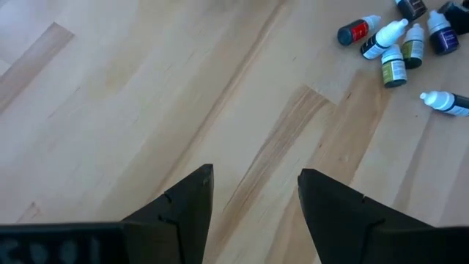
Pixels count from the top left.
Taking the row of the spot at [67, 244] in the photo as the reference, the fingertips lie above it.
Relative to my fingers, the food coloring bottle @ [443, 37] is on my right.
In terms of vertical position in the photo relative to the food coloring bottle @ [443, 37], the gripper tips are further down.
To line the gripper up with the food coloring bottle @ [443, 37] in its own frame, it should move 0.207m to the right and 0.066m up.
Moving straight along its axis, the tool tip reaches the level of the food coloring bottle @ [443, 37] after 0.171m.
